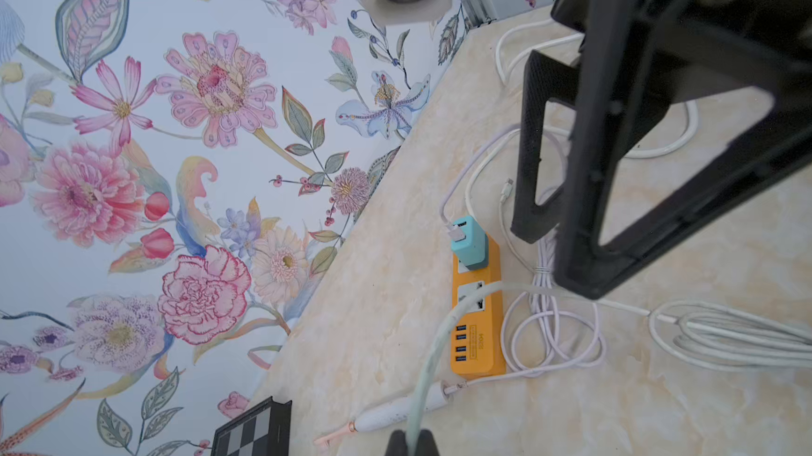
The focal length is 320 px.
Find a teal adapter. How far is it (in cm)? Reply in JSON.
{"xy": [472, 248], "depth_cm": 33.1}
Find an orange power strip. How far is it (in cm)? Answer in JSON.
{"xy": [478, 361], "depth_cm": 31.6}
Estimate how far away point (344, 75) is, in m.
0.574
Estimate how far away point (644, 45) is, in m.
0.060
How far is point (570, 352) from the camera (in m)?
0.295
